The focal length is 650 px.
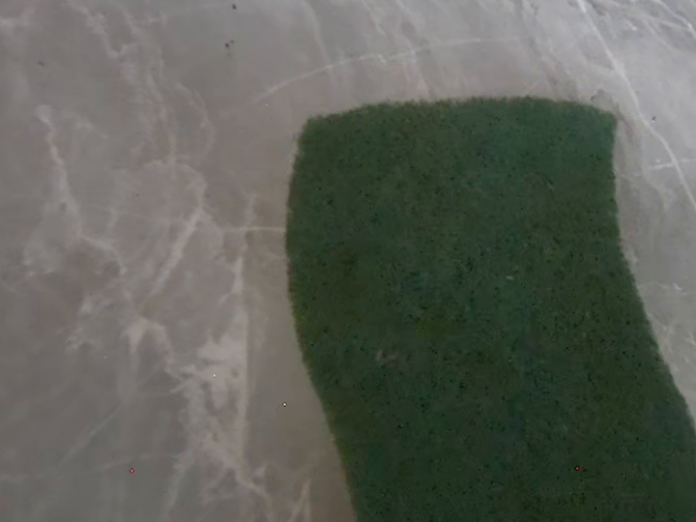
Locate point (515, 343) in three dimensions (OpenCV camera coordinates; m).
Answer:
(0.033, 0.015, 0.124)

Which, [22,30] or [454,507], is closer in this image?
[454,507]

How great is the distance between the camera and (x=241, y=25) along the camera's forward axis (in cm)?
17.0

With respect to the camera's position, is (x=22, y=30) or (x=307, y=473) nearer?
(x=307, y=473)

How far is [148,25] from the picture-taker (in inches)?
6.79

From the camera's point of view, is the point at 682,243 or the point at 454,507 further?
the point at 682,243

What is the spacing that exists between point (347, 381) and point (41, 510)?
0.215 feet

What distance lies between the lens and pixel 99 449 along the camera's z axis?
0.150 meters

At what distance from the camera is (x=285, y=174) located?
0.160m

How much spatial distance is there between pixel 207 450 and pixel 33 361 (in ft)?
0.129

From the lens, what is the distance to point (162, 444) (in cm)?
14.9

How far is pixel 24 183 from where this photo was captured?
0.544 feet

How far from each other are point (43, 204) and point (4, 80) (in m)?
0.030

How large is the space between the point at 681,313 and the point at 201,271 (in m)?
0.110

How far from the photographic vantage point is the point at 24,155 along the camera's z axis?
0.549 feet

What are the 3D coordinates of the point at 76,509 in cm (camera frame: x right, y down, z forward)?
(-4.9, 4.5, 14.8)

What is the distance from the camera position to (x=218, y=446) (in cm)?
14.7
